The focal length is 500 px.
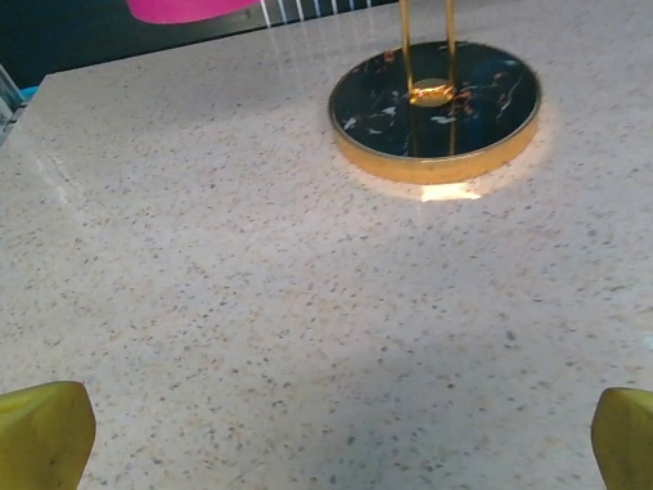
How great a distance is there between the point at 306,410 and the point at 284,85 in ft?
1.00

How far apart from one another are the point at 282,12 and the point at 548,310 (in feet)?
1.41

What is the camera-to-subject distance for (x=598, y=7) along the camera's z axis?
44.3 centimetres

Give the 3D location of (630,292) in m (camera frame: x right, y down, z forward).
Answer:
(0.157, 0.025, 0.255)

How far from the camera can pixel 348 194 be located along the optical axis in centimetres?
34.2

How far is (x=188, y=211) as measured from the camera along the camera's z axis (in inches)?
14.29

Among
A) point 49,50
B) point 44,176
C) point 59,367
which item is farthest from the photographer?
point 49,50

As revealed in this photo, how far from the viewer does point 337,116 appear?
14.56 inches

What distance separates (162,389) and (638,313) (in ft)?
0.82

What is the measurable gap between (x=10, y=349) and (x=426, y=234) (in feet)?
0.87

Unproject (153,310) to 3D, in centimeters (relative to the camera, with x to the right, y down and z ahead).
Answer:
(-10.5, 4.0, 30.8)

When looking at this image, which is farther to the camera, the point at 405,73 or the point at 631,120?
the point at 405,73

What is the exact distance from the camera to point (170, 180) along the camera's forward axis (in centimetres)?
39.0

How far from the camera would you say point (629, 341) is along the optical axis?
239mm

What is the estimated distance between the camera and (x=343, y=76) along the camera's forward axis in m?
0.41

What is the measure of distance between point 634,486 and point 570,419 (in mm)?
155

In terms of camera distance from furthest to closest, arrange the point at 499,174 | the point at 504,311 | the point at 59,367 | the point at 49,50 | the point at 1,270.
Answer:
the point at 49,50 > the point at 1,270 > the point at 499,174 > the point at 59,367 > the point at 504,311

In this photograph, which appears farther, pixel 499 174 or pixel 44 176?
pixel 44 176

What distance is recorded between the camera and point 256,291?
30.3cm

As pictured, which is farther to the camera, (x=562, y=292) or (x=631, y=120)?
(x=631, y=120)

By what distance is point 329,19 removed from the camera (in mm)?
523

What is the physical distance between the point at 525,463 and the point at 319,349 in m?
0.11

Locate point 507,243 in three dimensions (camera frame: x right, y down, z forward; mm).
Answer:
(106, -1, 291)
